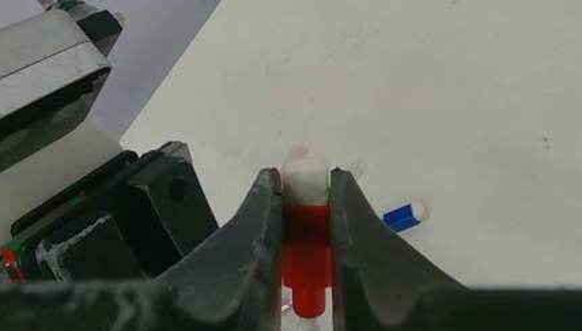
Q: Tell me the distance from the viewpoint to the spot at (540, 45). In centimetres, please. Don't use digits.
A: forty-five centimetres
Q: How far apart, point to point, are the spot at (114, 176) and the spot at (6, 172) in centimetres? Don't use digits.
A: three centimetres
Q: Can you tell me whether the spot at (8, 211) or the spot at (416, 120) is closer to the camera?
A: the spot at (8, 211)
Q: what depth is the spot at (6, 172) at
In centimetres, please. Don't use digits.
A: eighteen centimetres
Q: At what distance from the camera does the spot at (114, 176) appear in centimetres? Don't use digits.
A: twenty centimetres
